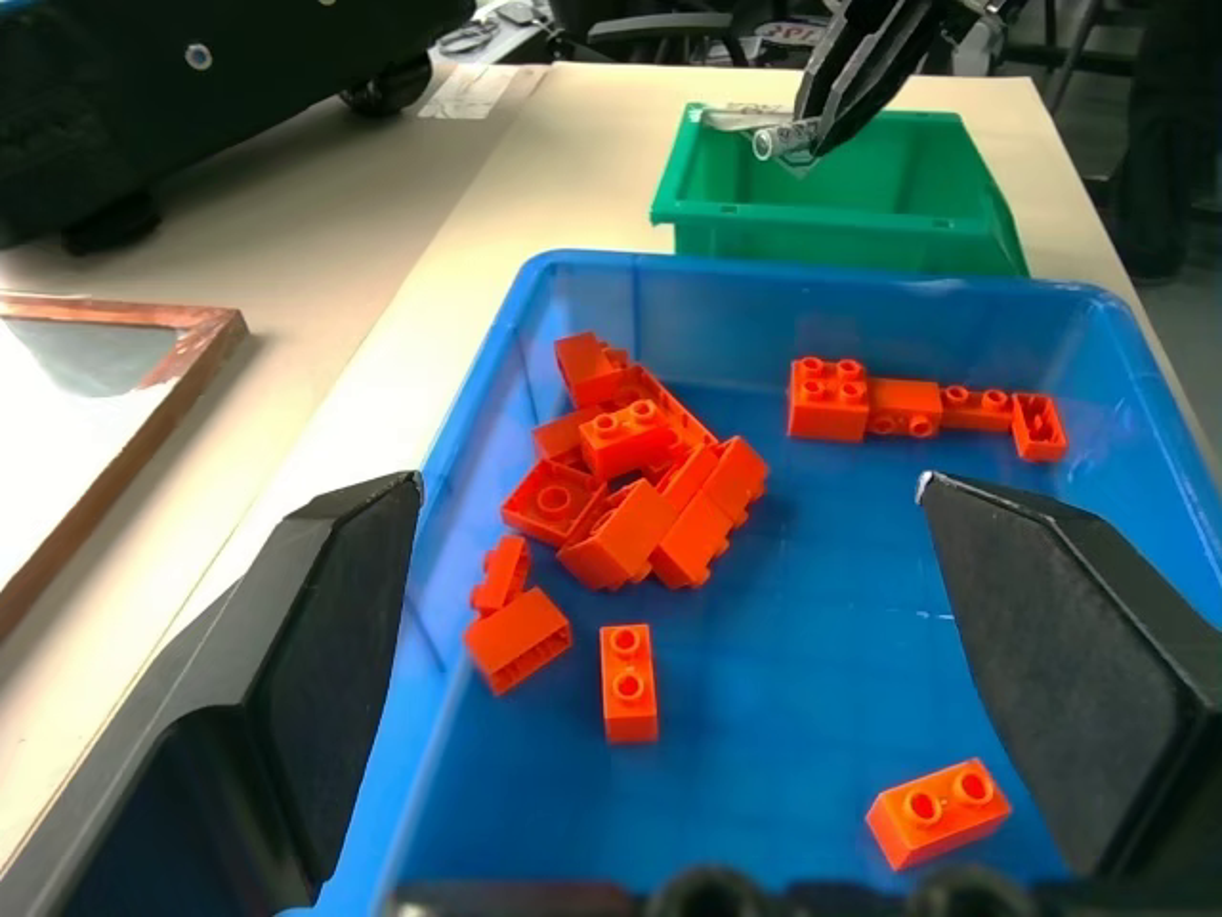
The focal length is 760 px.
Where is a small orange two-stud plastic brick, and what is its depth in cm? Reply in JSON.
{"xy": [927, 816], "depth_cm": 18.6}
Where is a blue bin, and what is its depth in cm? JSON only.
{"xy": [816, 688], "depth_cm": 22.9}
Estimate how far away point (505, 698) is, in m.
0.232
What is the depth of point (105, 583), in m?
0.274
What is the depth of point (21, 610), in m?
0.262
